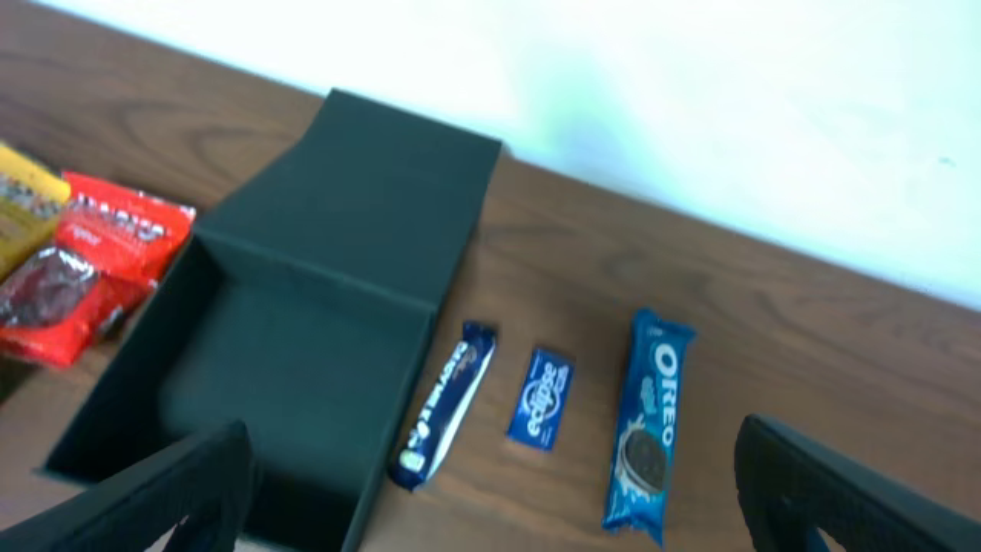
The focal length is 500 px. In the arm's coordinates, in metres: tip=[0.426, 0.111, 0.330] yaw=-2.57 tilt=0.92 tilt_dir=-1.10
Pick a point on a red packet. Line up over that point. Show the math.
Red packet: pixel (86, 278)
Spot straight below the gripper: (433, 514)
Gap right in the image: about -0.288 m
Gap up in the image: about 0.165 m
Image right, in the arm's axes = (cos(yaw), sin(yaw)) = (cos(-2.57), sin(-2.57)) = (-0.841, -0.541)
Image up, in the arm's axes = (-sin(yaw), cos(yaw)) = (0.541, -0.841)
Move = gap right * image right + gap up * image up = -0.288 * (-0.841, -0.541) + 0.165 * (0.541, -0.841) = (0.331, 0.017) m
Target = tip + move = (0.426, 0.111) + (0.331, 0.017) = (0.757, 0.128) m
Length of the move = sqrt(0.331^2 + 0.017^2) = 0.331 m
Lined up before moving (within 0.02 m)? 0.331 >= 0.02, so no
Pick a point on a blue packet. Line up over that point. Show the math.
Blue packet: pixel (641, 462)
Spot straight below the gripper: (433, 514)
Gap right in the image: about 0.162 m
Gap up in the image: about 0.039 m
Image right, in the arm's axes = (cos(yaw), sin(yaw)) = (cos(-2.57), sin(-2.57)) = (-0.841, -0.541)
Image up, in the arm's axes = (-sin(yaw), cos(yaw)) = (0.541, -0.841)
Move = gap right * image right + gap up * image up = 0.162 * (-0.841, -0.541) + 0.039 * (0.541, -0.841) = (-0.115, -0.120) m
Target = tip + move = (0.426, 0.111) + (-0.115, -0.120) = (0.311, -0.009) m
Length of the move = sqrt((-0.115)^2 + (-0.120)^2) = 0.166 m
Lined up before moving (within 0.02 m)? 0.166 >= 0.02, so no
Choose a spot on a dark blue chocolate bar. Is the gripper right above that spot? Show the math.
Dark blue chocolate bar: pixel (532, 430)
Spot straight below the gripper: (433, 514)
Gap right in the image: about 0.078 m
Gap up in the image: about 0.064 m
Image right, in the arm's axes = (cos(yaw), sin(yaw)) = (cos(-2.57), sin(-2.57)) = (-0.841, -0.541)
Image up, in the arm's axes = (-sin(yaw), cos(yaw)) = (0.541, -0.841)
Move = gap right * image right + gap up * image up = 0.078 * (-0.841, -0.541) + 0.064 * (0.541, -0.841) = (-0.031, -0.096) m
Target = tip + move = (0.426, 0.111) + (-0.031, -0.096) = (0.395, 0.015) m
Length of the move = sqrt((-0.031)^2 + (-0.096)^2) = 0.101 m
Lined up (within 0.02 m)? 0.101 >= 0.02, so no
